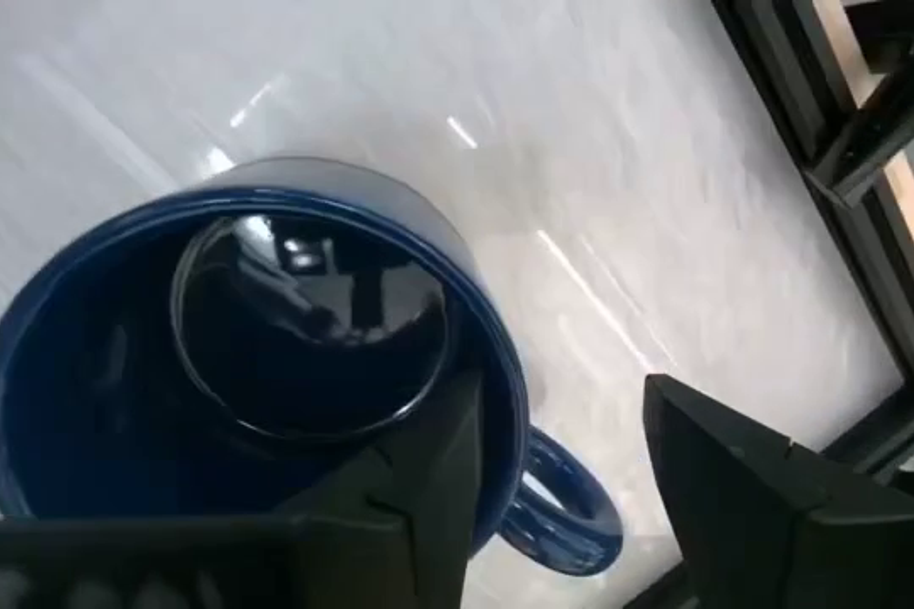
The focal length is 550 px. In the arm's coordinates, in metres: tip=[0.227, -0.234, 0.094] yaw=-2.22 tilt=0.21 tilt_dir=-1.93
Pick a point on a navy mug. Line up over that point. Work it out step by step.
Navy mug: pixel (105, 450)
Where the gripper would land: (499, 275)
Offset right in the image ≈ -0.111 m
Offset up in the image ≈ -0.026 m
Image right, in the arm's axes = (cos(yaw), sin(yaw)) = (cos(-2.22), sin(-2.22)) = (-0.605, -0.797)
Image up, in the arm's axes = (-sin(yaw), cos(yaw)) = (0.797, -0.605)
Move = offset right · image right + offset up · image up = -0.111 · (-0.605, -0.797) + (-0.026) · (0.797, -0.605) = (0.046, 0.104) m
Goal = tip + move = (0.227, -0.234) + (0.046, 0.104) = (0.273, -0.130) m
Length of the move = √(0.046² + 0.104²) = 0.114 m
Lined up to begin with (within 0.02 m)? 0.114 ≥ 0.02, so no
